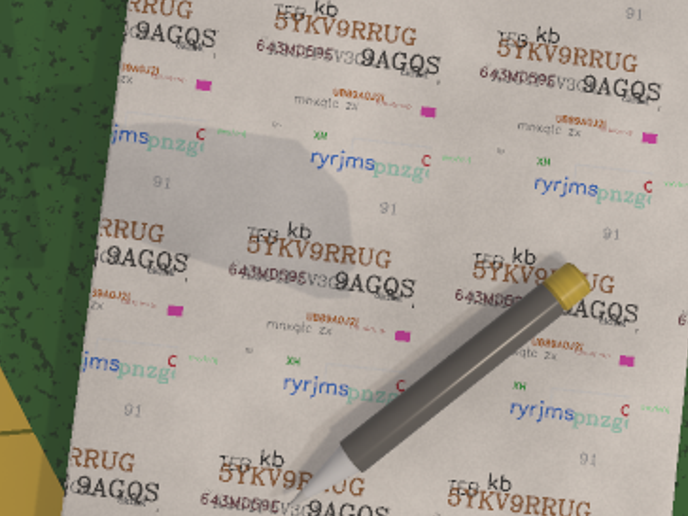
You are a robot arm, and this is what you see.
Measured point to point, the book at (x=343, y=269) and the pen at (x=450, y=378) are 1.6 in apart.
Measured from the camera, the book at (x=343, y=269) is 10.2 in away.
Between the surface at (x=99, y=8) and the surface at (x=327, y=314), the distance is 4.6 in.
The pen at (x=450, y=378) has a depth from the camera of 9.7 in.
